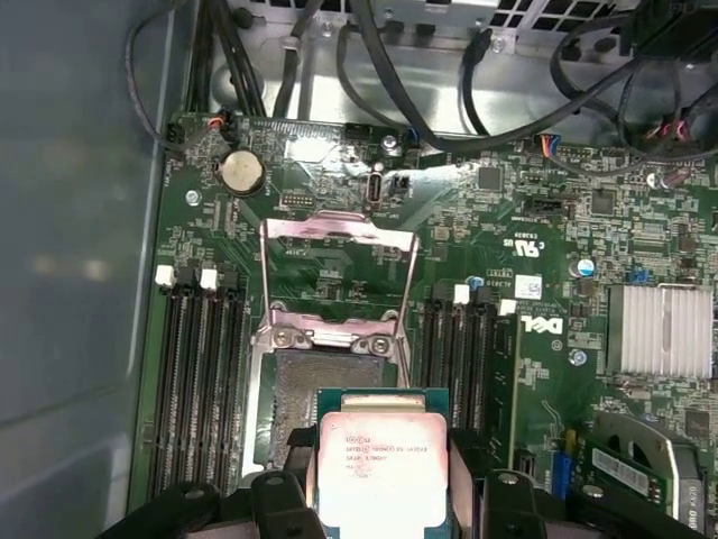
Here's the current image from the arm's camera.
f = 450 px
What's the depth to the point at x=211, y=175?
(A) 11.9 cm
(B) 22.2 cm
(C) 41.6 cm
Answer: B
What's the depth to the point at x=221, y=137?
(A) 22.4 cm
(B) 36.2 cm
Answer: A
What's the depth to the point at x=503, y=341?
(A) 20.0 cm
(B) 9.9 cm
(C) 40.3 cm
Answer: A
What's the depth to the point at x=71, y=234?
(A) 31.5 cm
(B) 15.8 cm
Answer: B
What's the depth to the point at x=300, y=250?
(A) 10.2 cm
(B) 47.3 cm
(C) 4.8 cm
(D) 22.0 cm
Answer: D
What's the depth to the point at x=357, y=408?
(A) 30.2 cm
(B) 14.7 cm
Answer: B
